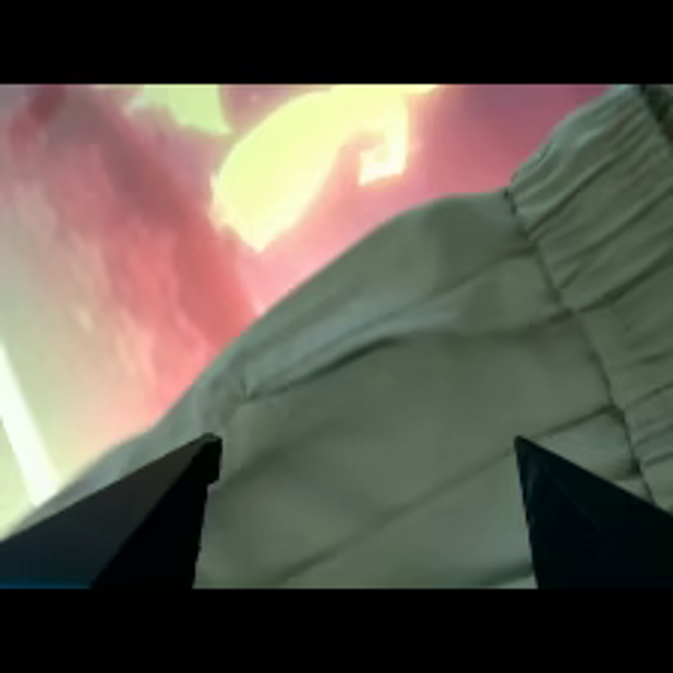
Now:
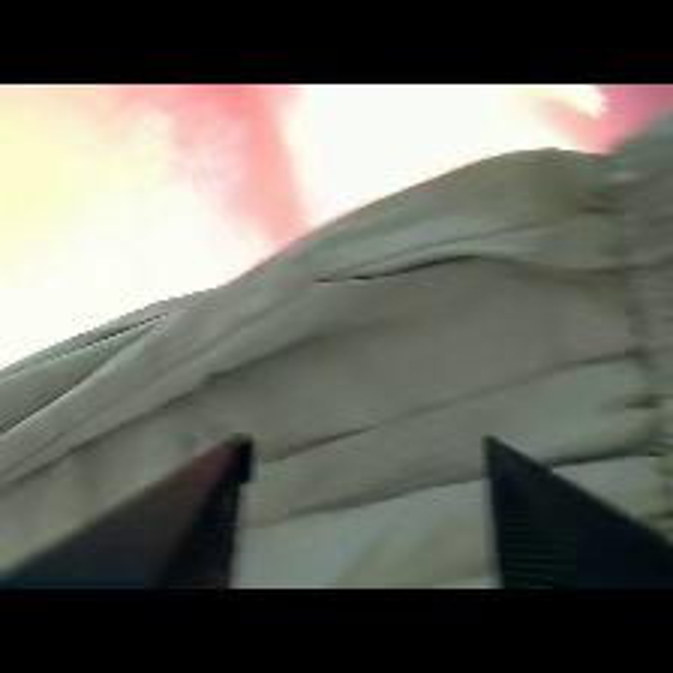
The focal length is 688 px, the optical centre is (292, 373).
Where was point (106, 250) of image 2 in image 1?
[52, 399]
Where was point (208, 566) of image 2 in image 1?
on the gripper
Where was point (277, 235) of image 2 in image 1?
[212, 340]
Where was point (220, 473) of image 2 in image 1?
on the gripper
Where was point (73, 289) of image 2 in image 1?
[31, 447]
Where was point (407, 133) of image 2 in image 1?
[315, 194]
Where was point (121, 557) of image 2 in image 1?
on the gripper
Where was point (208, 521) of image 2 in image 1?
on the gripper
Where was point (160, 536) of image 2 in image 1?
on the gripper
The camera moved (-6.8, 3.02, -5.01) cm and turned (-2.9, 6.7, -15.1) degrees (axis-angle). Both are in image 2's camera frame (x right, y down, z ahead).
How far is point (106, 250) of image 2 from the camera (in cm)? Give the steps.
Same point in image 1: (52, 399)
Lens distortion: small
Without the rotation = (52, 399) rotated by (2.9, -6.7, 15.1) degrees = (-36, 287)
Disparity in x = -36 - 106 = -142 px
Pixels from centre = -36 - 292 = -328 px
Depth = (focal length × move right - pixels from centre × move ahead) / disparity = (688 × (-6.8) - (-328) × (-5.01)) / (-142) = (-4678.4 - 1643.28) / (-142) = -6321.68 / (-142) = 44.5 cm
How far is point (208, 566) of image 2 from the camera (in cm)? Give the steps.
Same point in image 1: it moves with the camera, so can't triangulate
Depth by eye ≈ 13.8 cm
